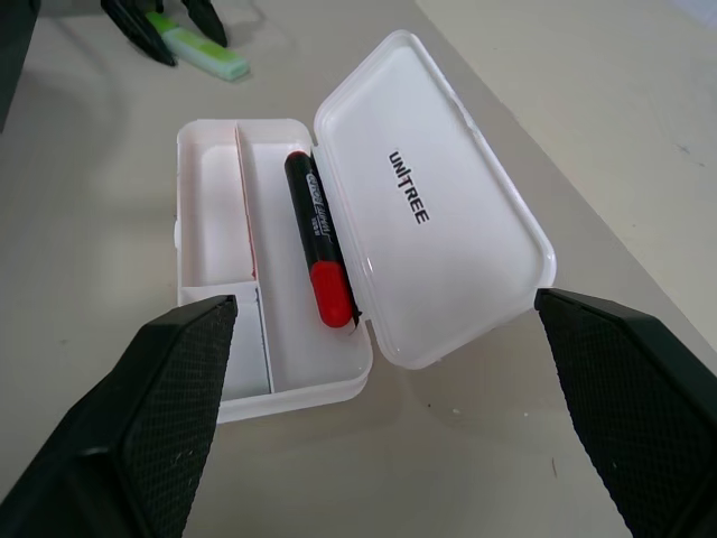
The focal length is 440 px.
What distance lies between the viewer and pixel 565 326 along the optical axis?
0.091 metres

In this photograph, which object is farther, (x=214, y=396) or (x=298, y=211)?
(x=298, y=211)

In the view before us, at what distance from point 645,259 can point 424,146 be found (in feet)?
0.611

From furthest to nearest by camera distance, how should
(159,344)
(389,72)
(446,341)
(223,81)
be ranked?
(223,81), (389,72), (446,341), (159,344)

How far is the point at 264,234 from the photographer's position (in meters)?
0.269

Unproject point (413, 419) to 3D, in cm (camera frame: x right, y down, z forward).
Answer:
(2.8, 7.0, 20.3)

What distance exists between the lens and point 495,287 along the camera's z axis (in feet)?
0.557

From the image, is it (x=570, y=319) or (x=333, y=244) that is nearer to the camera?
(x=570, y=319)

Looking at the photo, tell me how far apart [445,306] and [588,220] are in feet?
0.629

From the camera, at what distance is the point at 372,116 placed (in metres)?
0.259

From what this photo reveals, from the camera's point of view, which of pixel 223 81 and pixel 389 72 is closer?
pixel 389 72

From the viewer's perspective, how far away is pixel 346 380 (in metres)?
0.200

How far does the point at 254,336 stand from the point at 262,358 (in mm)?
13

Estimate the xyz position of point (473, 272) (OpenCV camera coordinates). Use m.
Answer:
(0.049, 0.002, 0.179)

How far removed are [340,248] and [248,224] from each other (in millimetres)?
57

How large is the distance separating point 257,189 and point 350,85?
8.9cm

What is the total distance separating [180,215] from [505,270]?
0.181 meters

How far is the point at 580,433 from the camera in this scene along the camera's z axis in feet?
0.270

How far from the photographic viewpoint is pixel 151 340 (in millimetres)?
71

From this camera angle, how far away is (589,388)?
8.0cm

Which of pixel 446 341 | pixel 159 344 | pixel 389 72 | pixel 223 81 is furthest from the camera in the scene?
pixel 223 81

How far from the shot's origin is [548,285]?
6.17 inches

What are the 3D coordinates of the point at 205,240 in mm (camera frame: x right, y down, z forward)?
(-88, -17, 262)
